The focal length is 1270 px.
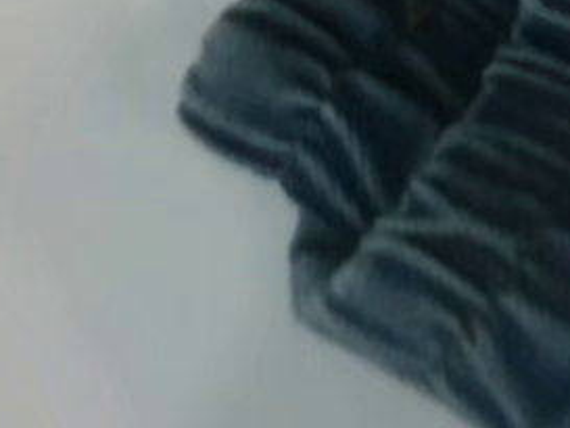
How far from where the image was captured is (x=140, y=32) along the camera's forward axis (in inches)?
10.20

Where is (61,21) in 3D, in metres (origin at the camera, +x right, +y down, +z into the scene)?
(-0.045, -0.039, 0.268)

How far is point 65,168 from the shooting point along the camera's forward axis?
273mm

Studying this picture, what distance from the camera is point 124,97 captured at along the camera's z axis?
0.263 meters

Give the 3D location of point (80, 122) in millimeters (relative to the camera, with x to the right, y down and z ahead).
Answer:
(-42, -19, 269)

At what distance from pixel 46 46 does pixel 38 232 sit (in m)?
0.040

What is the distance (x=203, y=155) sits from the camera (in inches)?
10.13

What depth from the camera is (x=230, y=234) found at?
0.846 ft

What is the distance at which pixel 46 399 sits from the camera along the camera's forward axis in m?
0.286

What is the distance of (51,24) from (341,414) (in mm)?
100

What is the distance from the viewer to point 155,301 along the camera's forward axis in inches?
10.56

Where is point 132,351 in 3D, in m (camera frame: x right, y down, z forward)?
(-0.032, 0.029, 0.272)

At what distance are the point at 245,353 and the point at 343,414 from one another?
0.079 feet

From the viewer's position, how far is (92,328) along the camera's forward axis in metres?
0.276

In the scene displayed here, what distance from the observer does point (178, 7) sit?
0.254m

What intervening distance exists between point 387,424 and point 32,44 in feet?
0.353

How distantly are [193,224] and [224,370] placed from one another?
0.101ft

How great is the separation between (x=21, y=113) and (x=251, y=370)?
0.073 m
